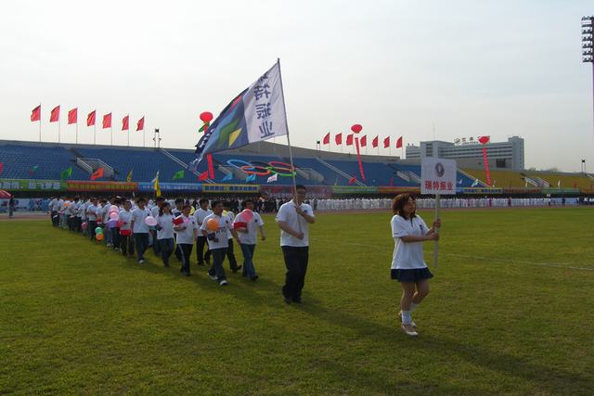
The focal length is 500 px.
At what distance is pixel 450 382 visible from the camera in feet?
14.1

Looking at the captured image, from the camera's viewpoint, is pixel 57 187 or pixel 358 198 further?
pixel 358 198

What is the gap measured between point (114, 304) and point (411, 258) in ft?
14.4

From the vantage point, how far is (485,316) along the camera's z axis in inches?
255

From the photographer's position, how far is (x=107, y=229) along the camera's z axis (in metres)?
15.6

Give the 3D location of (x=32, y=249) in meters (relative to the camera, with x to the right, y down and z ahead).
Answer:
(-7.66, 1.50, 14.55)

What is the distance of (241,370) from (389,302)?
10.9 feet

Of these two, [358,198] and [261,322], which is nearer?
[261,322]

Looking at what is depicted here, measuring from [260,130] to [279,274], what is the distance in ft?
10.9

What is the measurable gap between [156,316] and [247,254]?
2.77 metres

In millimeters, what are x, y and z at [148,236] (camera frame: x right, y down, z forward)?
(-3662, 936, 12375)

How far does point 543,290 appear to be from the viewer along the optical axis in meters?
7.99

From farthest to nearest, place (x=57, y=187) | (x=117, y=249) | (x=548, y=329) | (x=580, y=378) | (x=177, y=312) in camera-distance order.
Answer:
(x=57, y=187) > (x=117, y=249) > (x=177, y=312) > (x=548, y=329) > (x=580, y=378)

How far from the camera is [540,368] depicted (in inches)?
181

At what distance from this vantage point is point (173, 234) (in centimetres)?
1133

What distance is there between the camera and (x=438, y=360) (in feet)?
15.9

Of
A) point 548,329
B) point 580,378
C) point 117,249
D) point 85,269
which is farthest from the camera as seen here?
point 117,249

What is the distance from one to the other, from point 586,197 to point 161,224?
7532 cm

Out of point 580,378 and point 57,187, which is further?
point 57,187

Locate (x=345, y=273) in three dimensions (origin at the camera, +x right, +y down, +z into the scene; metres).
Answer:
(0.97, 1.50, 10.03)

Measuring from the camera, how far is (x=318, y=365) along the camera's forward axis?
4746mm

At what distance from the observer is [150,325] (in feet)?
20.3

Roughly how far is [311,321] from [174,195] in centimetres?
4183
